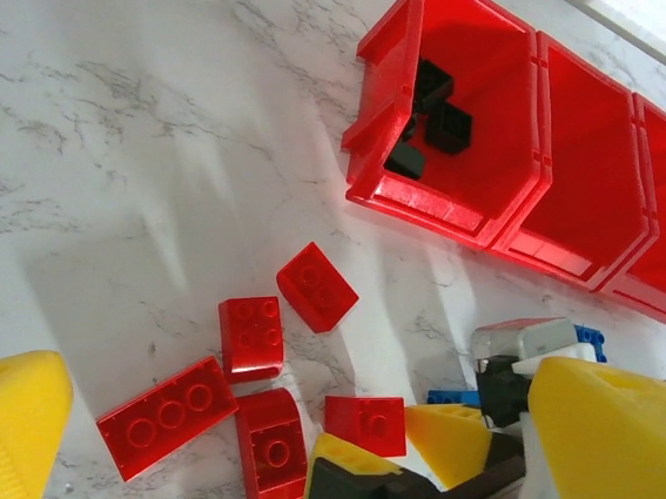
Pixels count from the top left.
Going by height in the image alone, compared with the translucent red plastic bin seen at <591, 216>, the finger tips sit lower.
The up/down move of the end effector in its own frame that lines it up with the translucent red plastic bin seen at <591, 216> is 4.3 in down.
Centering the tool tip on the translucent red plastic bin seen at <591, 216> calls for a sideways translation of 9.9 in right.
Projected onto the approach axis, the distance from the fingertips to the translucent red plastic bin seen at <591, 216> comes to 11.4 in.
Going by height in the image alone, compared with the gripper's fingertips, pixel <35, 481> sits lower.
